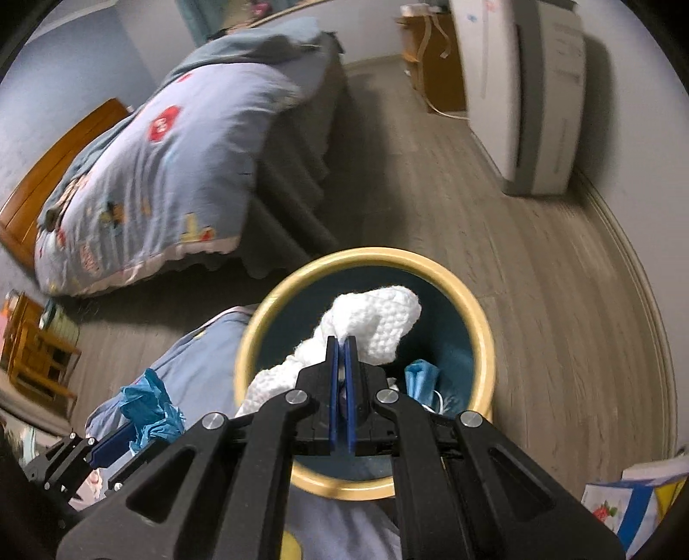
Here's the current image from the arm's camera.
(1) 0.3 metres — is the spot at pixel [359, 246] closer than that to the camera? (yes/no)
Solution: no
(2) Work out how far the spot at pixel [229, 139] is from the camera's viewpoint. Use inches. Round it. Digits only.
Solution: 11
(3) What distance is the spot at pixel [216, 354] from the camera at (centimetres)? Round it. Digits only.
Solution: 31
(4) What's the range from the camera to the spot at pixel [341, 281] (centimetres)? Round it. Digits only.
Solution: 32
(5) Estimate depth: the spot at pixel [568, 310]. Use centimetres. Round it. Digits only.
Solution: 40
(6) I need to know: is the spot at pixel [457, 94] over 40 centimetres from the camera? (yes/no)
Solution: yes
